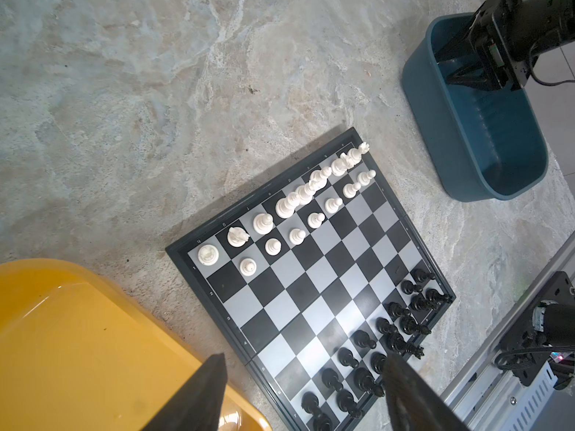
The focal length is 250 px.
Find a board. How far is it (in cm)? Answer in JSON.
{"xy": [289, 314], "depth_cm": 25.1}
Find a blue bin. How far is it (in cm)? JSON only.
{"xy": [480, 130], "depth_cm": 42.5}
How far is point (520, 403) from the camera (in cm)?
35.9
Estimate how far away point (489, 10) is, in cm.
28.2
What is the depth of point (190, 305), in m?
0.241
